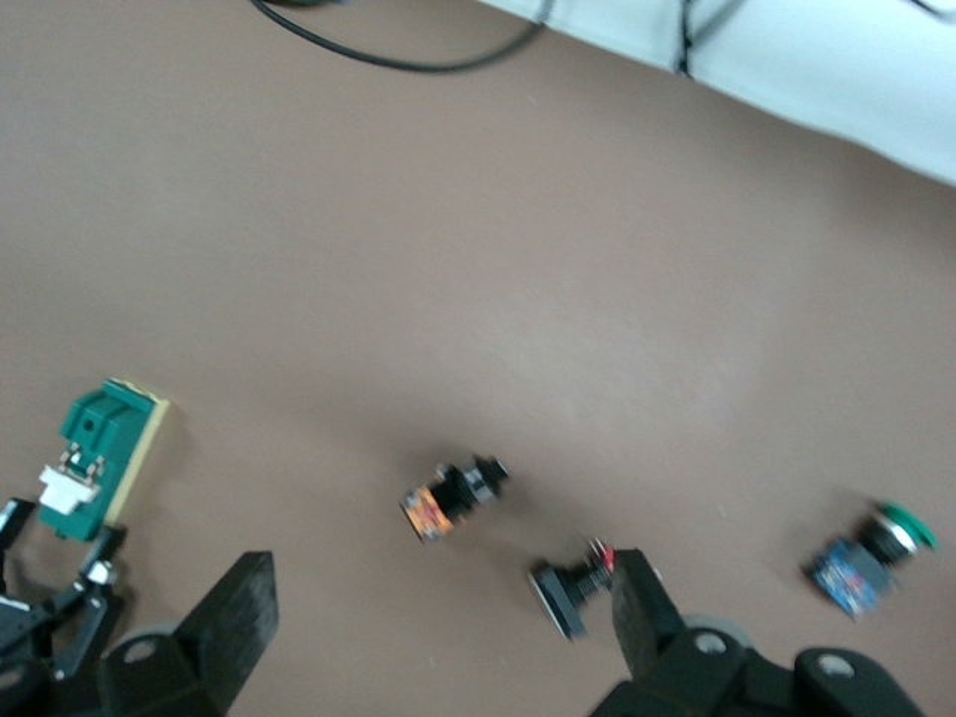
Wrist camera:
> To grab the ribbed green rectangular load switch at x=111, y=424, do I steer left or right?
left
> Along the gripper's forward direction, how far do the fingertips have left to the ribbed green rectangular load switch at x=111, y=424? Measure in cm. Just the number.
26.3
